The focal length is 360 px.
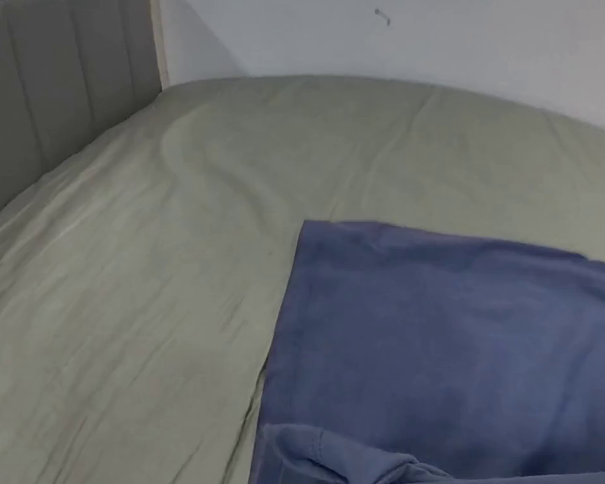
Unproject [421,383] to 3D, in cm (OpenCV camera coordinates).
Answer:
(7.3, 8.6, 20.2)

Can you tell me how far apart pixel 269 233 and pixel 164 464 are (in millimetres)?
216

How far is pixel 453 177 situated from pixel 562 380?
29.0 cm

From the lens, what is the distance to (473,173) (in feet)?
1.435

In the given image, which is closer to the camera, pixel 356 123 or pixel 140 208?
pixel 140 208

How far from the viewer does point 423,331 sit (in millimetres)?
235

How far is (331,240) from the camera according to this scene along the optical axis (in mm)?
303

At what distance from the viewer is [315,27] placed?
0.873 m

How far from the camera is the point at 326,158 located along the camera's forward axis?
1.519ft

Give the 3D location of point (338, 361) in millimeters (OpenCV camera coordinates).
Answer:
(22, 75, 220)

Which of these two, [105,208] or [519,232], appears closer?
[519,232]

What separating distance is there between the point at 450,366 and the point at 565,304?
13.5 cm

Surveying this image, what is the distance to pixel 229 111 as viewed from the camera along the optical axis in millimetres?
669

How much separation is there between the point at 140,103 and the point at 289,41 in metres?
0.407

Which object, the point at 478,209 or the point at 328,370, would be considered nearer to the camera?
the point at 328,370

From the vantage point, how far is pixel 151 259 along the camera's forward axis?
1.056ft

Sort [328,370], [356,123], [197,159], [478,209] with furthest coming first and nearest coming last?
[356,123] > [197,159] > [478,209] > [328,370]

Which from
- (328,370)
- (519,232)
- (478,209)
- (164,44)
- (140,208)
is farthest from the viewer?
(164,44)

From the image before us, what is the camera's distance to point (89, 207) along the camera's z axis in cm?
42.3

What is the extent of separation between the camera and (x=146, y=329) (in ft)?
0.841

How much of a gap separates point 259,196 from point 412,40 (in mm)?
723

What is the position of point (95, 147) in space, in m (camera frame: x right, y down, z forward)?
(-0.398, -0.202, 0.635)

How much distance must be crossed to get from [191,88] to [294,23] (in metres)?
0.309
